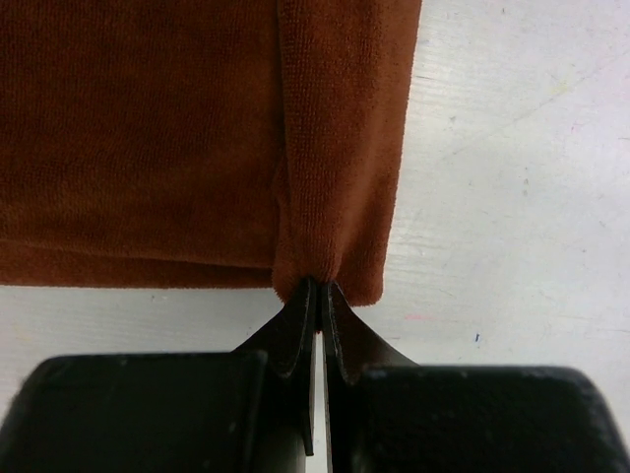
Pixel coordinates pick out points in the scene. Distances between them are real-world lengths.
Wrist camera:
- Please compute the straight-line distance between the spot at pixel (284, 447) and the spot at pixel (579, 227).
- about 6.9 inches
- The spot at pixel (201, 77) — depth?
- about 5.4 inches
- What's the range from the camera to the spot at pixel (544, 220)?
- about 6.9 inches
